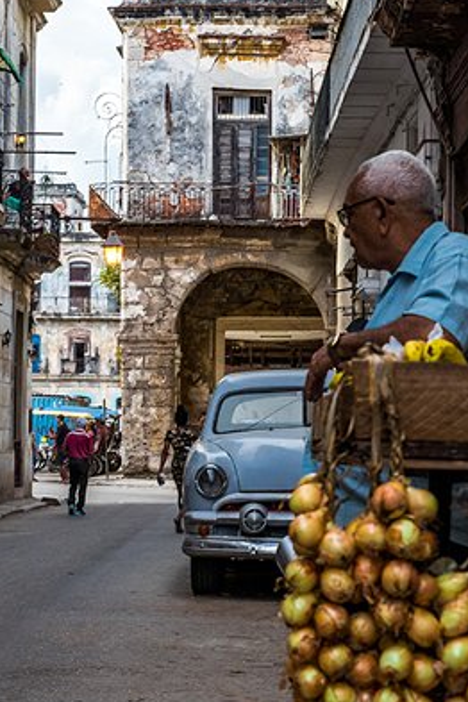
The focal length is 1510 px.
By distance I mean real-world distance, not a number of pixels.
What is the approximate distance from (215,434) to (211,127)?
82.3 ft

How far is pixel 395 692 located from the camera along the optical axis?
2.52 m

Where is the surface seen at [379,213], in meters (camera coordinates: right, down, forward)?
(0.34, -0.32, 3.54)

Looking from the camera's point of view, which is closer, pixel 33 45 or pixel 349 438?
pixel 349 438

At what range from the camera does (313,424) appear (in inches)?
125

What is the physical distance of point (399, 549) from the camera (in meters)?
2.53

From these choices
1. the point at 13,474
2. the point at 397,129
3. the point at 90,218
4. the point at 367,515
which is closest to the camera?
the point at 367,515

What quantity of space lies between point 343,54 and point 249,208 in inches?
731

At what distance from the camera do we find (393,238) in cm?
353

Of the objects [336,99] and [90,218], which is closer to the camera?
[336,99]

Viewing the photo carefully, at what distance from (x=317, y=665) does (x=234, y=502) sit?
26.7 ft

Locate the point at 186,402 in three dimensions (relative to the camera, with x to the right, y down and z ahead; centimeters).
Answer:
(-116, 127, 3696)

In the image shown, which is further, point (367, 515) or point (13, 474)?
point (13, 474)

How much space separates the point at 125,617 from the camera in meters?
9.66

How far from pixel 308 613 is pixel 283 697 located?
4343 mm

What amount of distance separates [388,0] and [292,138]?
23.3m

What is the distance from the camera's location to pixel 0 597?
1080 centimetres

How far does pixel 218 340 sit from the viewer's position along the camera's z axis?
3762cm

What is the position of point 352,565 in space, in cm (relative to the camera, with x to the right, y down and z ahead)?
(20, 37, 258)

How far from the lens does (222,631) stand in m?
9.06

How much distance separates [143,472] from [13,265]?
8.95 m

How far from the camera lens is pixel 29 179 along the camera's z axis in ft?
92.2

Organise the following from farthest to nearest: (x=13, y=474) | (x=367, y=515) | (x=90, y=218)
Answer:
(x=90, y=218) > (x=13, y=474) > (x=367, y=515)
